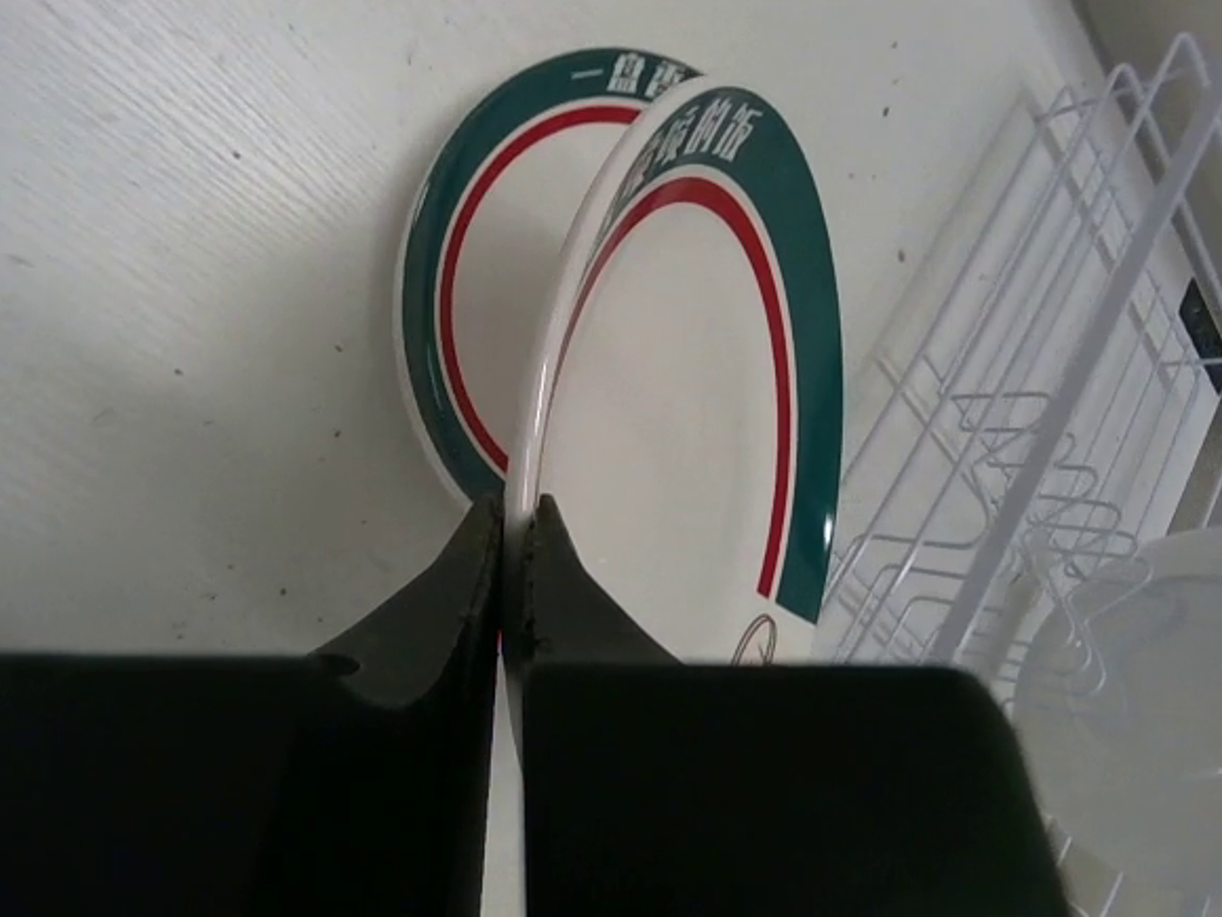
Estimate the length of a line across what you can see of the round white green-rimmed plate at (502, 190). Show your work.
True size: about 15.3 cm
Edges: (417, 428), (596, 49)
Size in pixels = sqrt((596 - 417)^2 + (428 - 49)^2) = 419 px
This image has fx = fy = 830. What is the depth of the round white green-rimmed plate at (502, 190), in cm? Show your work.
Depth = focal length * true size / size in pixels = 830 * 15.3 / 419 = 30.3 cm
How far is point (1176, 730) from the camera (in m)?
0.41
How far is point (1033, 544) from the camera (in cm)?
52.6
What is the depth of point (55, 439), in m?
0.24
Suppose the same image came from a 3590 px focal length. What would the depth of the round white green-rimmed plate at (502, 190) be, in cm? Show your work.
Depth = focal length * true size / size in pixels = 3590 * 15.3 / 419 = 131.1 cm
